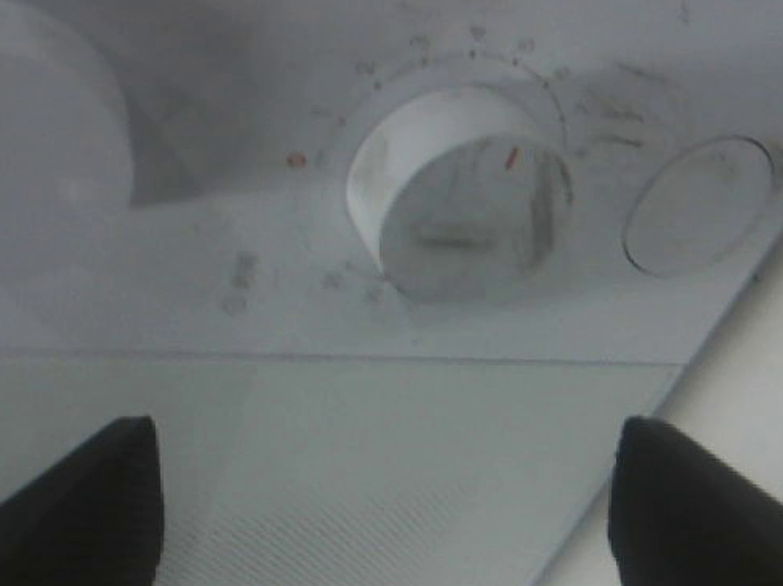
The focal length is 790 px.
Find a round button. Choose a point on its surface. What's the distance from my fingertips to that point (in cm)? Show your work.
Where the fingertips would meet: pixel (385, 477), depth ≈ 12.0 cm
Round button: pixel (702, 204), depth ≈ 17.1 cm
Ahead = object depth − fingertip depth = 17.1 − 12.0 = 5.1 cm
Right of the fingertips ≈ 6.8 cm
Down from the fingertips ≈ -4.6 cm
Straight-line distance = √(ahead² + right² + down²) = √(5.1² + 6.8² + (-4.6)²) = 9.7 cm
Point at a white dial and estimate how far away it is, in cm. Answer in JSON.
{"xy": [461, 194], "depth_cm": 12.8}
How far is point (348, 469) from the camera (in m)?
0.191
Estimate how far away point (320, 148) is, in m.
0.133
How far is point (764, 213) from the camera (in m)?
0.180
